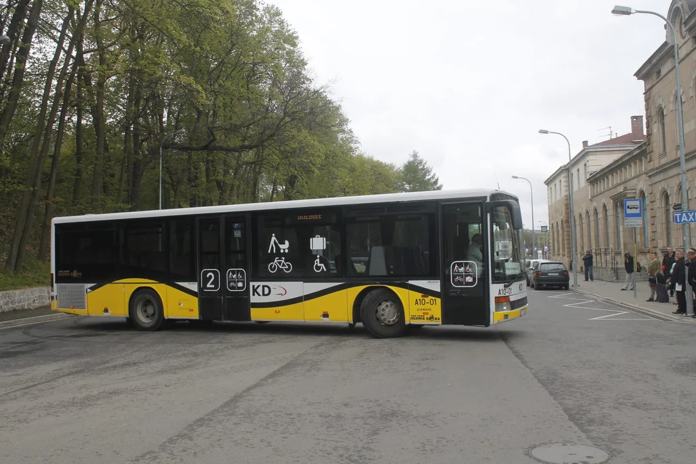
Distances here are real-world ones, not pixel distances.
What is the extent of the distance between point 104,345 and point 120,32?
58.6 ft

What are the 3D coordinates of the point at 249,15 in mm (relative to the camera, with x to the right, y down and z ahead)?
(-5170, -11333, 32938)

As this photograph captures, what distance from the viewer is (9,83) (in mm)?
21500

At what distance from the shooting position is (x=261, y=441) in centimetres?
562

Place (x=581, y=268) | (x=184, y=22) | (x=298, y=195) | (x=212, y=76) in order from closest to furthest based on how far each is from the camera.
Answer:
(x=184, y=22) < (x=212, y=76) < (x=298, y=195) < (x=581, y=268)

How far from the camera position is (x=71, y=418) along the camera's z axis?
6672mm

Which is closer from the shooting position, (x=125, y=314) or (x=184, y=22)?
(x=125, y=314)

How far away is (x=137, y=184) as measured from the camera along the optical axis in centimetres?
3056

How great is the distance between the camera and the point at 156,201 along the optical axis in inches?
1704

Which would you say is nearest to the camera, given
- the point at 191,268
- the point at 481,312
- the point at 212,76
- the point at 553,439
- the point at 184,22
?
the point at 553,439

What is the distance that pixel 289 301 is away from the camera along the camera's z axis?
1358cm

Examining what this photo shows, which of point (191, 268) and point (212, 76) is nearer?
point (191, 268)

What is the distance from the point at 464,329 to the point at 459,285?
107 inches

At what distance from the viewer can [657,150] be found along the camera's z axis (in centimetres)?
3534

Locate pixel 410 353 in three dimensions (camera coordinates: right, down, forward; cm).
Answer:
(106, 206, 1070)

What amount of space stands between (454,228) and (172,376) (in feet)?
19.5

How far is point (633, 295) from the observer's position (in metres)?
25.4

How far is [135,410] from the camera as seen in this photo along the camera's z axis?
6.96 m

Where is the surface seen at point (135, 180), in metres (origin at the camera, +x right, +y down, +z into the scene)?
(-10.36, -2.52, 30.67)

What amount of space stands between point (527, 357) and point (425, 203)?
371 cm

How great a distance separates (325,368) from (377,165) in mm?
69148

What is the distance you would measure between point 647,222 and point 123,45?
31.3 m
